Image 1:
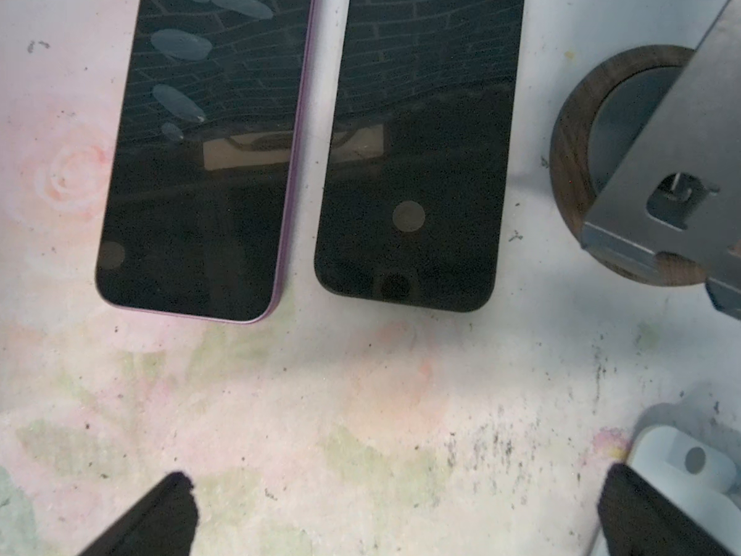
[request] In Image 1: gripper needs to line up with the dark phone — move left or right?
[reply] left
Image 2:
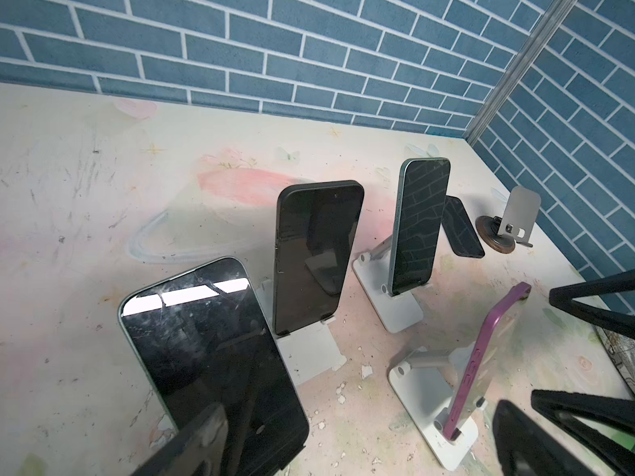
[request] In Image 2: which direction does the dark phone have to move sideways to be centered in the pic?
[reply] right
